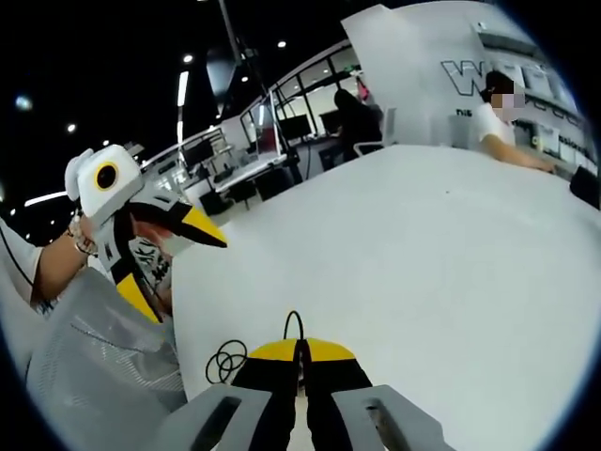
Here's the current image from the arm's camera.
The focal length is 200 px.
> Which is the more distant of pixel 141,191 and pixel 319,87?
Pixel 319,87
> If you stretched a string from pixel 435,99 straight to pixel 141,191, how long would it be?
About 88.0 inches
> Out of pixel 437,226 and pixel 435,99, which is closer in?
Pixel 437,226
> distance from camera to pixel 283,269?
About 12.0 inches
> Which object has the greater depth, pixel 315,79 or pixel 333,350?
Pixel 315,79
